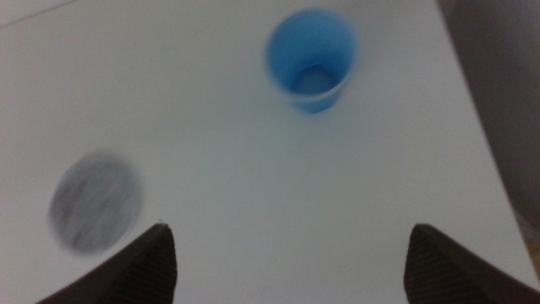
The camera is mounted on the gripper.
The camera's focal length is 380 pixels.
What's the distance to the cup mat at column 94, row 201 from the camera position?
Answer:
Roughly 37.6 cm.
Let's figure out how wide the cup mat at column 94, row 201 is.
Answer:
I'd say 9.9 cm.
